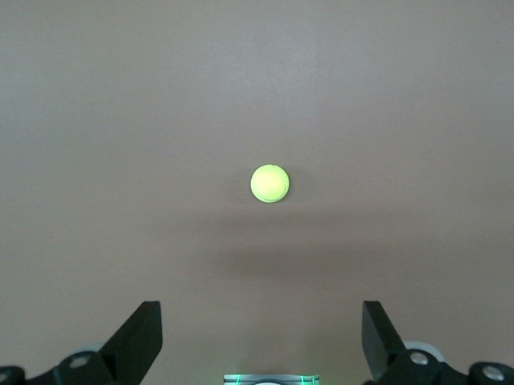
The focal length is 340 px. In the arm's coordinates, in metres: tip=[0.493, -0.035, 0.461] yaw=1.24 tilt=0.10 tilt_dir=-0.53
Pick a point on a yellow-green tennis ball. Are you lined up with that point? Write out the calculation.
Yellow-green tennis ball: at (270, 180)
Spot straight below the gripper: (283, 167)
Gap right in the image: about -0.021 m
Gap up in the image: about -0.018 m
Image right, in the arm's axes = (cos(yaw), sin(yaw)) = (cos(1.24), sin(1.24)) = (0.325, 0.946)
Image up, in the arm's axes = (-sin(yaw), cos(yaw)) = (-0.946, 0.325)
Move = gap right * image right + gap up * image up = -0.021 * (0.325, 0.946) + (-0.018) * (-0.946, 0.325) = (0.010, -0.026) m
Goal = tip + move = (0.493, -0.035) + (0.010, -0.026) = (0.503, -0.061) m
Distance to move = sqrt(0.010^2 + (-0.026)^2) = 0.028 m
Lined up (within 0.02 m)? 0.028 >= 0.02, so no
